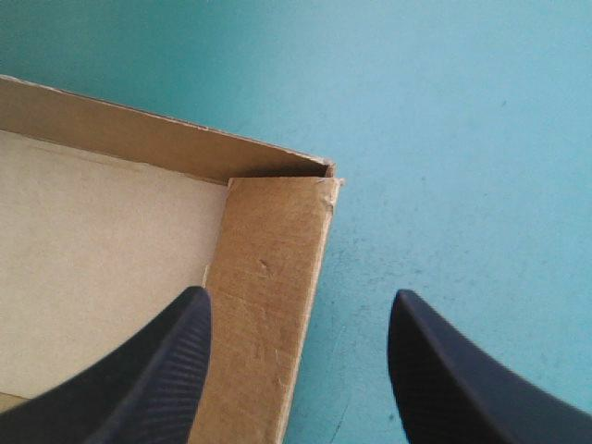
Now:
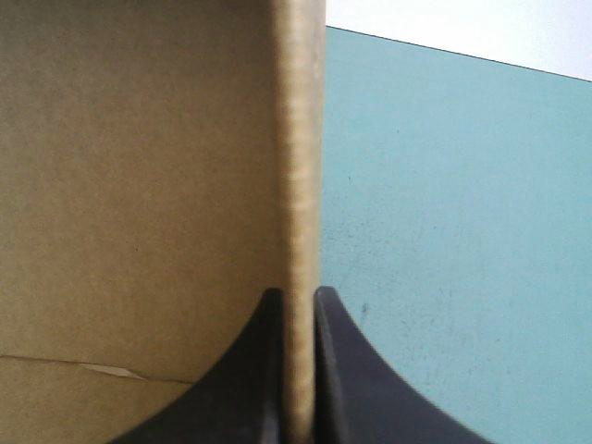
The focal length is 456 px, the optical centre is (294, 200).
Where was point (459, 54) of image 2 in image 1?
out of view
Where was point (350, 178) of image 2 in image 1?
[424, 176]
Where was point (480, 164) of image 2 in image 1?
out of view
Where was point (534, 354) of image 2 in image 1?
out of view
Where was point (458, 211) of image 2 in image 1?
[587, 236]
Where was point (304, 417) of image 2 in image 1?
moved
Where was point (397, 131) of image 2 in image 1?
[504, 100]
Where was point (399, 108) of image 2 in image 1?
[510, 60]
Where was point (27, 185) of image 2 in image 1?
out of view
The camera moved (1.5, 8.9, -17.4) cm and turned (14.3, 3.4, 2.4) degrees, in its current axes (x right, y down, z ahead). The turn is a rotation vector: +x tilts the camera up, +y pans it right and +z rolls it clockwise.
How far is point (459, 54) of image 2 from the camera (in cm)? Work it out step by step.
In image 1: out of view, so can't triangulate
Depth ≈ 59.1 cm
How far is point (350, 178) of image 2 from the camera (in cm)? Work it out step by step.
In image 1: (424, 176)
Lens distortion: small
Without the rotation = (424, 176) rotated by (-14.3, -3.4, -2.4) degrees = (398, 286)
Disparity in y = 286 - 178 = 108 px
Pixels from centre = 286 - 200 = 86 px
Depth = (focal length * move down - pixels from centre * move ahead) / disparity = (456 * 8.9 - 86 * (-17.4)) / 108 = (4058.4 - (-1496.4)) / 108 = 5554.8 / 108 = 51.4 cm
